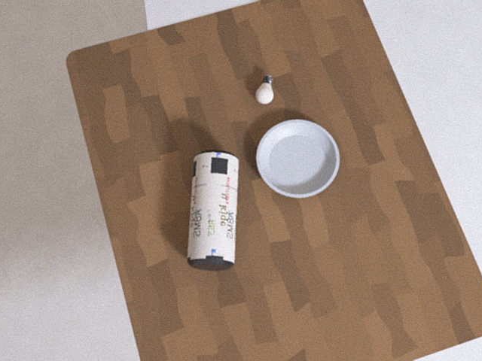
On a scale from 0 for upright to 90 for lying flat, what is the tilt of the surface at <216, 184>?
~82°
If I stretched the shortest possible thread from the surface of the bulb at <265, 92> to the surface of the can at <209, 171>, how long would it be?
~0.09 m
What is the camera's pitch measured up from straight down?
~18°
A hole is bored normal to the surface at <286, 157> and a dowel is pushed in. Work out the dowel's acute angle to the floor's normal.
~0°
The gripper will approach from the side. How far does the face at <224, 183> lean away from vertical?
~60°
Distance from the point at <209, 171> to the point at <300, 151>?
~0.13 m
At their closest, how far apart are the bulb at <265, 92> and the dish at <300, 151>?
~0.04 m
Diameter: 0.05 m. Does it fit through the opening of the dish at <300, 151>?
Yes
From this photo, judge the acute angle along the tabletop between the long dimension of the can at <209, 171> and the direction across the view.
~88°
